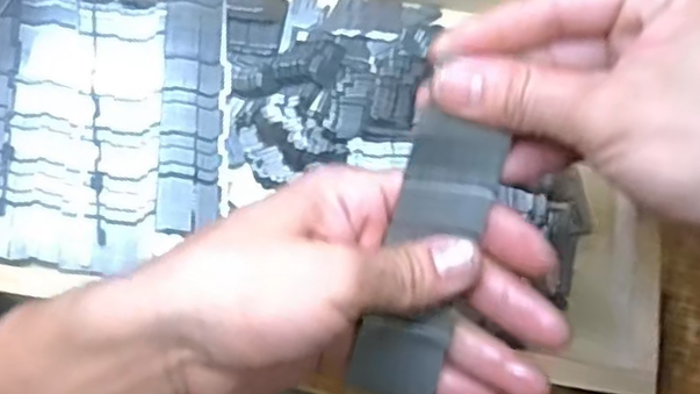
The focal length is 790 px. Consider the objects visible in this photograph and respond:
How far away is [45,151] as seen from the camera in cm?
37.9

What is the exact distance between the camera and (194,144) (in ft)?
1.270

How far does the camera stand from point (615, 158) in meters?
0.255

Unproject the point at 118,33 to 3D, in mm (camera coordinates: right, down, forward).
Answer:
(-122, -86, 397)

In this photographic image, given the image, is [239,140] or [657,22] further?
[239,140]

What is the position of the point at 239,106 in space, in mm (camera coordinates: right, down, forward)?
(-58, -47, 404)

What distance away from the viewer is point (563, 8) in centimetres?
27.8

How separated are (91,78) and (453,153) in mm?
199

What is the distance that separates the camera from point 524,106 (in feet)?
0.905

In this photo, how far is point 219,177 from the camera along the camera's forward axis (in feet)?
1.274

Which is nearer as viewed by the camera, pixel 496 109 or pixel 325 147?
pixel 496 109

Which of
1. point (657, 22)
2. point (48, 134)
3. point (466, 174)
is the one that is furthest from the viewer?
point (48, 134)

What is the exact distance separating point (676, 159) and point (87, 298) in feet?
0.635

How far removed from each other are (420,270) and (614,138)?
82mm

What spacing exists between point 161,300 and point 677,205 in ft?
0.535

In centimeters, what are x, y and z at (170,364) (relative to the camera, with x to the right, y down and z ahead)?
(-6.4, 5.8, 27.6)

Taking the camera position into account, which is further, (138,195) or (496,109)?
(138,195)

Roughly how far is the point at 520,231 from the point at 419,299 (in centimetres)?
4.6

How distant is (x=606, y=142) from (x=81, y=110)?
25.4 cm

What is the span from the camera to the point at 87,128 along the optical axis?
0.387 meters

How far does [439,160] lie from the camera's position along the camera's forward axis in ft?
0.994

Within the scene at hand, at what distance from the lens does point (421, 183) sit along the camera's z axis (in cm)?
30.5

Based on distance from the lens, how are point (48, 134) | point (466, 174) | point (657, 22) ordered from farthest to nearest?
1. point (48, 134)
2. point (466, 174)
3. point (657, 22)
